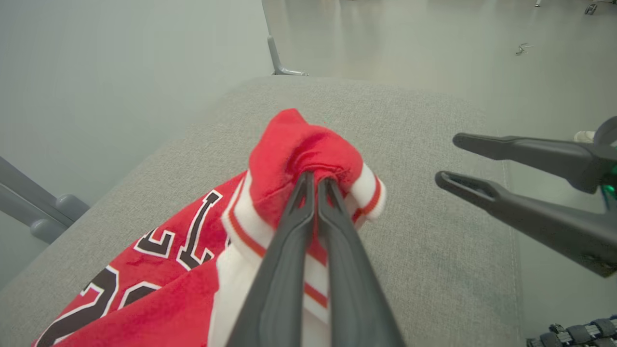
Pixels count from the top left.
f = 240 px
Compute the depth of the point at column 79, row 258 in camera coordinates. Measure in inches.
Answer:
Estimated at 8.0 inches.
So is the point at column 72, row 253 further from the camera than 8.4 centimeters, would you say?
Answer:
yes
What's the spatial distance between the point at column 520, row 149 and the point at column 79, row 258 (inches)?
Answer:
Best guess: 13.8 inches.
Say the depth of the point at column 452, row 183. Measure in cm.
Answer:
Roughly 12.4 centimeters from the viewpoint.
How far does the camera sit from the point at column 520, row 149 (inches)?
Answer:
Maybe 5.1 inches.
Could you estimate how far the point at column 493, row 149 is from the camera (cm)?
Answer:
Its depth is about 13.9 centimeters.
